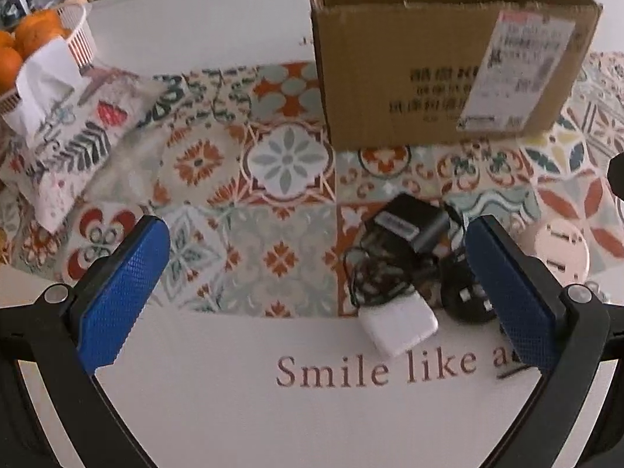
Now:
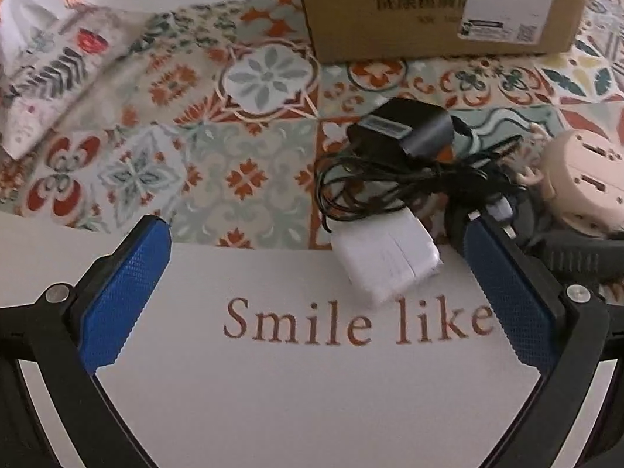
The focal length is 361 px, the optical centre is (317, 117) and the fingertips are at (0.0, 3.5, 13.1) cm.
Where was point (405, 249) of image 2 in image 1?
[413, 321]
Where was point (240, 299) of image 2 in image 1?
[288, 357]
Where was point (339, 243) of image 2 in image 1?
[362, 313]
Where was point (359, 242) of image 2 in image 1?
[380, 318]
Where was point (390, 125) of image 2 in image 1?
[401, 225]
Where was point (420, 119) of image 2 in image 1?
[425, 220]
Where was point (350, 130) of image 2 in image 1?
[367, 222]
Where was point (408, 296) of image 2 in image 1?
[414, 349]
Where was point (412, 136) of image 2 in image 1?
[419, 237]
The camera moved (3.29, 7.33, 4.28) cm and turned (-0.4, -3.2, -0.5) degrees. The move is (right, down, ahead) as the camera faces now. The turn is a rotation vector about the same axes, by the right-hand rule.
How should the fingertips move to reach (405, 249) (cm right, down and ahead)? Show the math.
In image 1: (413, 321)
Lens distortion: too large to triangulate
Depth by eye: about 16.3 cm
Right of the camera: about 4.3 cm
Down from the camera: about 6.4 cm
Offset = (right, down, depth) - fingertips = (4.3, 6.4, 16.3) - (0.0, 3.5, 13.1) = (4.3, 2.9, 3.2) cm
If I closed now, would that point be between the fingertips? no
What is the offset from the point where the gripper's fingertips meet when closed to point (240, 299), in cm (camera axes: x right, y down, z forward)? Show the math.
In image 1: (288, 357)
Lens distortion: large, but it mostly cancels out here
Without the rotation = (288, 357) rotated by (0.4, 3.2, 0.5) degrees = (306, 352)
Shift in x = 306 - 240 = 66 px
Pixels from centre = 306 - 317 = -11 px
Depth = (focal length * move right - pixels from centre * move ahead) / shift = (361 * 3.29 - (-11) * 4.28) / 66 = (1187.69 - (-47.08)) / 66 = 1234.77 / 66 = 18.7 cm
Right of the camera: about -4.5 cm
Down from the camera: about 10.5 cm
Offset = (right, down, depth) - fingertips = (-4.5, 10.5, 18.7) - (0.0, 3.5, 13.1) = (-4.5, 7.0, 5.6) cm
If I closed now, would that point be between the fingertips? no
